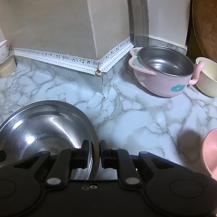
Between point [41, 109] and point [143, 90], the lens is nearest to point [41, 109].
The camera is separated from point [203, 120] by 23.0 centimetres.
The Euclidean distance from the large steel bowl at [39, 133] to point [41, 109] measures 3.8 centimetres.
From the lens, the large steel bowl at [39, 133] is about 18.6 centimetres away.
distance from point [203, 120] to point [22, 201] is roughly 30.8 centimetres
